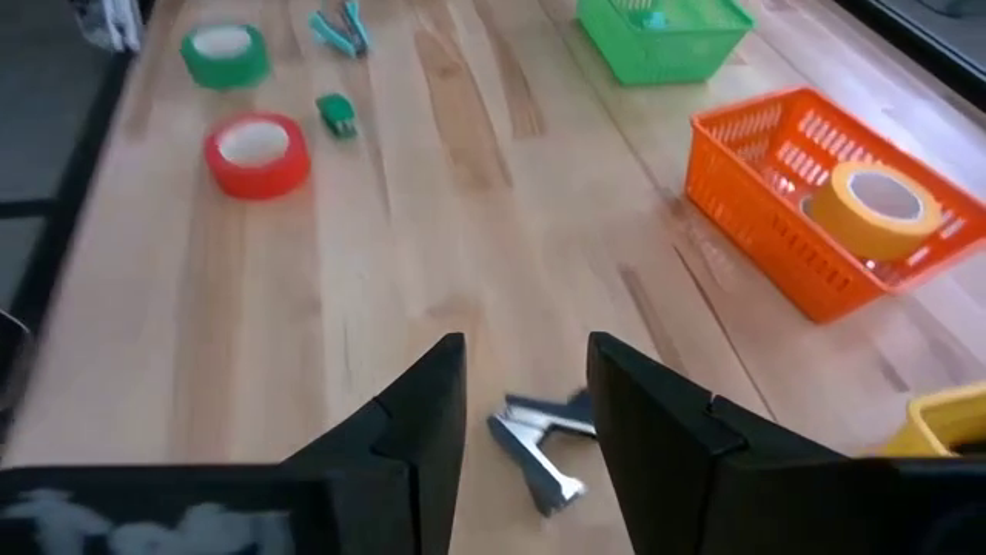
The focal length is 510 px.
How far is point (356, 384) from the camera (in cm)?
25.3
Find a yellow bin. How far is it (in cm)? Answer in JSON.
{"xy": [946, 415], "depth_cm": 21.4}
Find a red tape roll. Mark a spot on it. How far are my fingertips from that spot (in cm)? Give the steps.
Where the fingertips would meet: pixel (537, 363), depth ≈ 10.9 cm
Red tape roll: pixel (258, 161), depth ≈ 31.9 cm
Ahead = object depth - fingertip depth = 31.9 - 10.9 = 21.0 cm
Right of the fingertips ≈ -15.7 cm
Down from the fingertips ≈ -9.2 cm
Total distance = √(ahead² + right² + down²) = √(21.0² + (-15.7)² + (-9.2)²) = 27.8 cm
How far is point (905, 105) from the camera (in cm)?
44.6
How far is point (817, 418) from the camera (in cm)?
25.8
